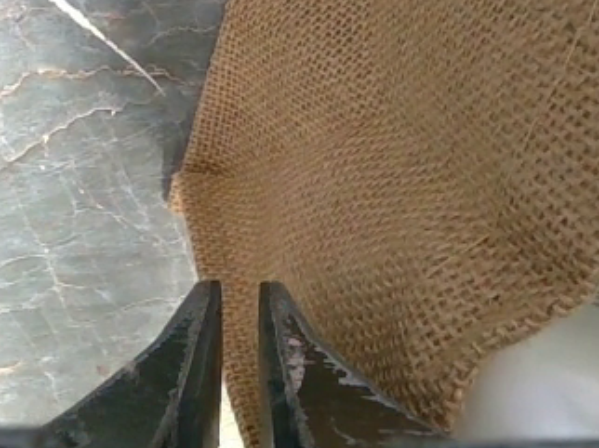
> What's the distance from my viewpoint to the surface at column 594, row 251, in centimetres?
11.1 centimetres.
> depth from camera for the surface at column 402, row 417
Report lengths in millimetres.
83 millimetres.
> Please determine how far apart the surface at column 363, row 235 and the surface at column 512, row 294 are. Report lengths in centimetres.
4.7 centimetres.
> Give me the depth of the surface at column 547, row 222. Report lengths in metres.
0.120 metres.
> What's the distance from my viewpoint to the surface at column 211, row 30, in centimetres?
22.0 centimetres.
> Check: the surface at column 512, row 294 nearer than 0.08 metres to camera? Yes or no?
No.
